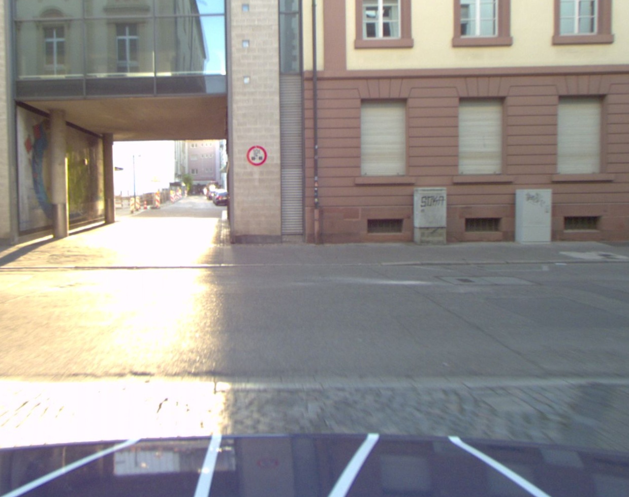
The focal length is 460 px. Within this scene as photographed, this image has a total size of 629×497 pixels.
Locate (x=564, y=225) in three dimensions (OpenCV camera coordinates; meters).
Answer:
(6.61, -0.71, 14.52)

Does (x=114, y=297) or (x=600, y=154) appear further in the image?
(x=600, y=154)

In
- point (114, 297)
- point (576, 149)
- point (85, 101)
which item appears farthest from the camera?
point (576, 149)

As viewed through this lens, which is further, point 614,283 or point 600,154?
point 600,154

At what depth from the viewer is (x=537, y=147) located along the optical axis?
14.0 metres

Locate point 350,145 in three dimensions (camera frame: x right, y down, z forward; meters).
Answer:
(0.88, -2.86, 13.10)

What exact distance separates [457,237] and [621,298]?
5262 millimetres

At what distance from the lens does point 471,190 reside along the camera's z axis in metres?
13.9

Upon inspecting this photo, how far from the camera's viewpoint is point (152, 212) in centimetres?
3106

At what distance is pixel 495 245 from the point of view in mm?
14160

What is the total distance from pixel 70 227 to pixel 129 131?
5.15m

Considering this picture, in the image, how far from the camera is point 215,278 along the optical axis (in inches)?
375

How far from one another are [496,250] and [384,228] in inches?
110

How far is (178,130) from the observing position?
62.5 ft

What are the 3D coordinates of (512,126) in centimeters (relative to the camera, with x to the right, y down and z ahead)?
(518, -340, 1383)

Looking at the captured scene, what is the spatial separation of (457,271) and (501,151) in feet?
15.5

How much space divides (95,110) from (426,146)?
9.91m

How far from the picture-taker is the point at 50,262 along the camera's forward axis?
10.5 meters

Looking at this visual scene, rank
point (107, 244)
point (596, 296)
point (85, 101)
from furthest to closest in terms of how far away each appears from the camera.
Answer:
point (107, 244), point (85, 101), point (596, 296)

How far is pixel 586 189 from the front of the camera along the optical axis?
14.5 meters

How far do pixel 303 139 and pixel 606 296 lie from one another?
735 centimetres

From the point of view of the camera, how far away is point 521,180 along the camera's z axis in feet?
46.3
